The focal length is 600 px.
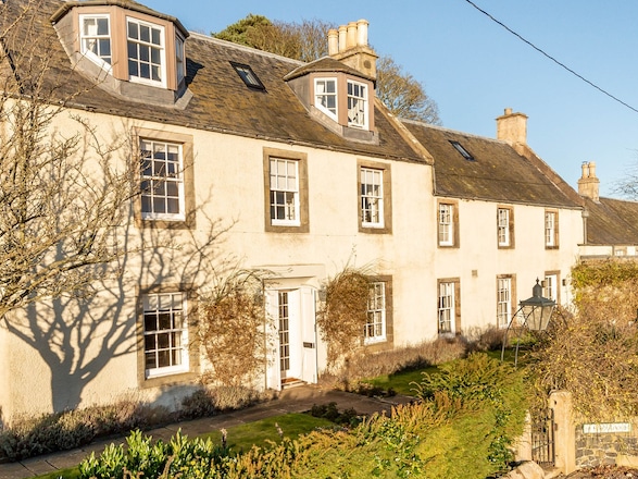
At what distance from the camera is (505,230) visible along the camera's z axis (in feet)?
76.5

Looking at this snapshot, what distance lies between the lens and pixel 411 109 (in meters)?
40.2

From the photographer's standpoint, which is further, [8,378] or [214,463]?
[8,378]

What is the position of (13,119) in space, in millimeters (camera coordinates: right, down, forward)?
(-4118, -1600, 8627)

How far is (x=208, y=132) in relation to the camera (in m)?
14.0

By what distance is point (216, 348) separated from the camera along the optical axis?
13.7 meters

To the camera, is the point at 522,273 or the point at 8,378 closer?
the point at 8,378

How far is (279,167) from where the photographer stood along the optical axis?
1558cm

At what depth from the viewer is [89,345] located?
12.0 metres

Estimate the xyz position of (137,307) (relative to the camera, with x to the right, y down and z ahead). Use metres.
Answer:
(-3.74, 1.45, 12.65)

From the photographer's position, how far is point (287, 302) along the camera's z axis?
15.9 m

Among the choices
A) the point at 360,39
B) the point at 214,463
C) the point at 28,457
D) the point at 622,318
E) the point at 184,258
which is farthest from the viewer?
the point at 360,39

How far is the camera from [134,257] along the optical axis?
41.4ft

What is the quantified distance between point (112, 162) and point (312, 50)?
29.5 m

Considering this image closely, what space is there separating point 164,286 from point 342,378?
5.70m

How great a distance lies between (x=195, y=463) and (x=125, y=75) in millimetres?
10108

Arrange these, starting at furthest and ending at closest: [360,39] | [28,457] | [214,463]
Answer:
[360,39] > [28,457] > [214,463]

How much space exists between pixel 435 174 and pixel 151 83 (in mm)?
10797

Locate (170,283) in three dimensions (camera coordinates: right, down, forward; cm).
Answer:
(-318, 98, 1313)

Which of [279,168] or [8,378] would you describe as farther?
[279,168]

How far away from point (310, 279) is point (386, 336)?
3.66 meters

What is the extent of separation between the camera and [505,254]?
23012mm

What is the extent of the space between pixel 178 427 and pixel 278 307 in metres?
4.39
